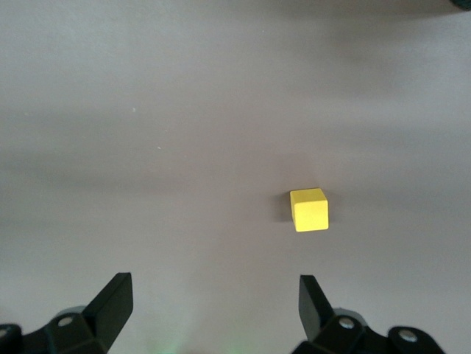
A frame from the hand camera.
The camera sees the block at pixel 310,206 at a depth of 423 mm.
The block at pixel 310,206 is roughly 53 mm across.
